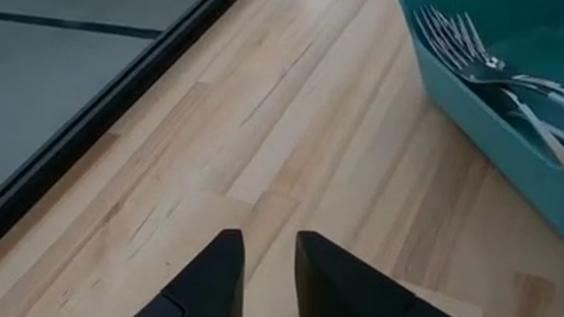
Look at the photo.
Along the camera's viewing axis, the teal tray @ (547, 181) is 10.0 inches out.
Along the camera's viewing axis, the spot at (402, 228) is 11.5 inches out.
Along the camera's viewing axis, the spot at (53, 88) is 83.0 inches out.
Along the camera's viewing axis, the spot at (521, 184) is 11.2 inches out.
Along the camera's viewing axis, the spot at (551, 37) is 15.2 inches out.
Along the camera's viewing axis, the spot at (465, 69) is 13.4 inches out.
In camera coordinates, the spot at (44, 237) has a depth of 13.1 inches.
